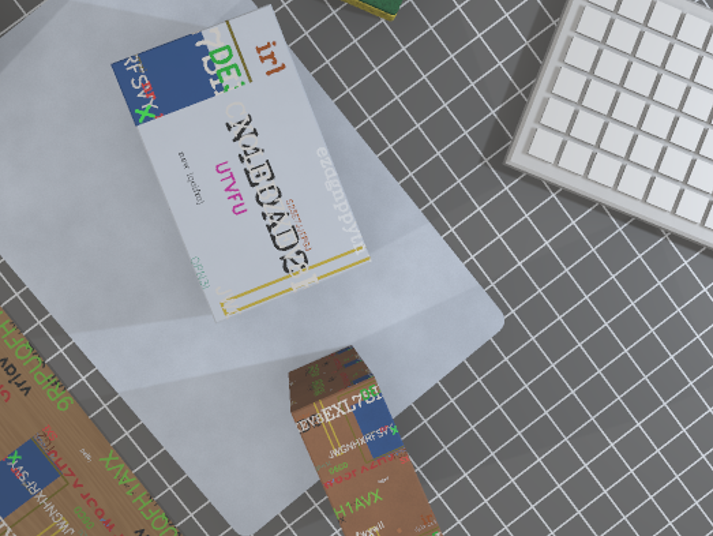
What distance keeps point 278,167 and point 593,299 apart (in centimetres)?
22.5

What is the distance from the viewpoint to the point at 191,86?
1.867 feet

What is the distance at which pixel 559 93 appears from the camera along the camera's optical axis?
0.666 m

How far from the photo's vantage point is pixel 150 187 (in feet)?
2.189

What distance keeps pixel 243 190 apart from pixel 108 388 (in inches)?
6.71

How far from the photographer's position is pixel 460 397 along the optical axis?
68.2 centimetres

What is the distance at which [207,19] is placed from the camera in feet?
2.191

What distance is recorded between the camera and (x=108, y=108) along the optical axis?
0.665 meters

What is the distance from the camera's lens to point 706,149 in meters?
0.672

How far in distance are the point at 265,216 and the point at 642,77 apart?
0.249 metres

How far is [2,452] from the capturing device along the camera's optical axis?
130.2 centimetres

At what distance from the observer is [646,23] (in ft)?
2.202

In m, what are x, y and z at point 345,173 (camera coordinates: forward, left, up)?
(0.675, 0.006, 0.055)

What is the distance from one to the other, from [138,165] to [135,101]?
10.3 cm

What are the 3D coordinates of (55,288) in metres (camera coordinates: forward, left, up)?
(0.665, 0.174, -0.012)

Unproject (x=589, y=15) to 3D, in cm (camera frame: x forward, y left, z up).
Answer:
(66.6, -13.5, 14.6)
